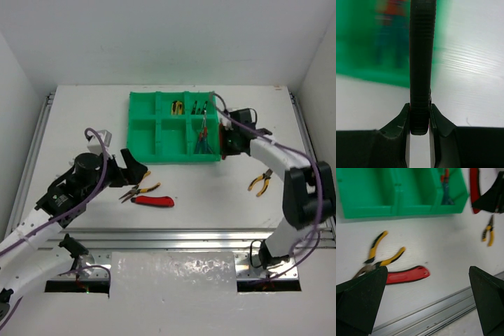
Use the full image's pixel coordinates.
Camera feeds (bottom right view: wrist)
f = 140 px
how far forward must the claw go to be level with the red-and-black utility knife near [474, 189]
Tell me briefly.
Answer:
Roughly 30.6 cm.
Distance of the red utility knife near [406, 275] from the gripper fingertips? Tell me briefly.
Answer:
Approximately 21.0 cm.
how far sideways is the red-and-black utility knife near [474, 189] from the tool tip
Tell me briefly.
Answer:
From here, 12.4 cm right.
